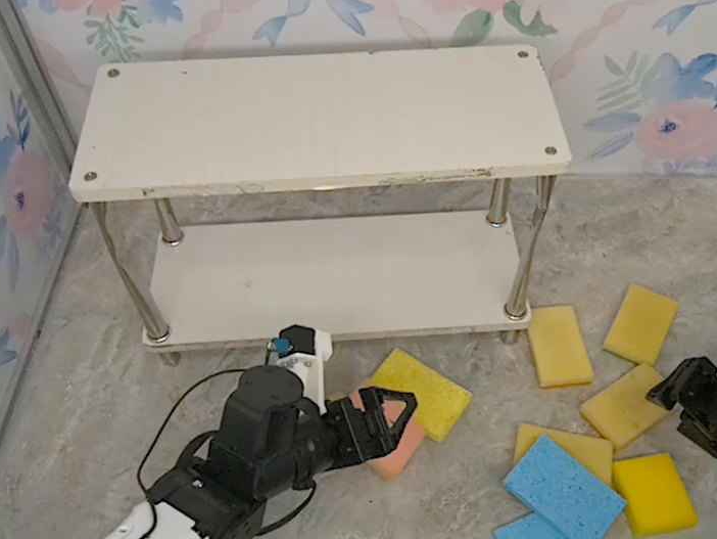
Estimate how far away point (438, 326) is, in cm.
98.3
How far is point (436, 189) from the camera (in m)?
1.224
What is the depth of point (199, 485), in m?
0.628
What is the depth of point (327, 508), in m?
0.899
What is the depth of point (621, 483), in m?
0.899
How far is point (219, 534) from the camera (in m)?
0.598
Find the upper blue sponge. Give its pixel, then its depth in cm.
(562, 493), 87.2 cm
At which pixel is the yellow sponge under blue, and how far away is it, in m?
(590, 454), 0.926 m
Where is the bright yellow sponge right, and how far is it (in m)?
(657, 498), 0.879 m
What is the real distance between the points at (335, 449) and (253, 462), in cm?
11.6
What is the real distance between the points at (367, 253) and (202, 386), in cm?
39.0
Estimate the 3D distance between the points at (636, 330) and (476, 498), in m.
0.322
